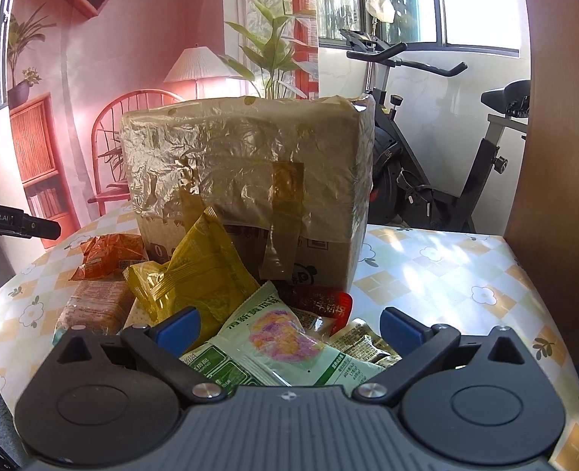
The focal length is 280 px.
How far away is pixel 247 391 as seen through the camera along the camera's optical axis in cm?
5.5

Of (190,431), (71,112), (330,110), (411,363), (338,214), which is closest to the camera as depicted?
(190,431)

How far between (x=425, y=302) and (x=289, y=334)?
21.3 cm

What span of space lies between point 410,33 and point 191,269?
1.703 metres

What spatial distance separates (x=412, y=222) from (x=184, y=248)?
1.024m

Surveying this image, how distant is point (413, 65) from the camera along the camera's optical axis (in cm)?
101.2

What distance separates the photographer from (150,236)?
352mm

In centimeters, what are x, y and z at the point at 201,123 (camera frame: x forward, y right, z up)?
(23.7, -8.1, 10.3)

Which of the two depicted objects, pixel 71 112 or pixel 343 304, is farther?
pixel 71 112

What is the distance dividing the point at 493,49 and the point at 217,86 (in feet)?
3.833

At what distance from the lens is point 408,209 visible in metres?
1.098

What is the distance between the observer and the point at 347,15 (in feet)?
4.490

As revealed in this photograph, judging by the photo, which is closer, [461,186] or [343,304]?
[343,304]

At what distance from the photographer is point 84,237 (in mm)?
499

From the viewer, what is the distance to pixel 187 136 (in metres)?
0.252

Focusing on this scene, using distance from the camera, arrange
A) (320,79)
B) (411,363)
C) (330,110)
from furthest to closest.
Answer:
(320,79) > (330,110) > (411,363)

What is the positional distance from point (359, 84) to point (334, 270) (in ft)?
4.914

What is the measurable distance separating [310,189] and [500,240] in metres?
0.430

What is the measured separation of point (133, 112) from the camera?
27.8 cm

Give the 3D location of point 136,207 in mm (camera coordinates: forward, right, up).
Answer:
(336, -203, 38)

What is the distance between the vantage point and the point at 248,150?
0.240 metres

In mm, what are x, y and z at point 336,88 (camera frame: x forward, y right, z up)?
(1380, 259, 804)

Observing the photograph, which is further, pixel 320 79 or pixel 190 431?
pixel 320 79
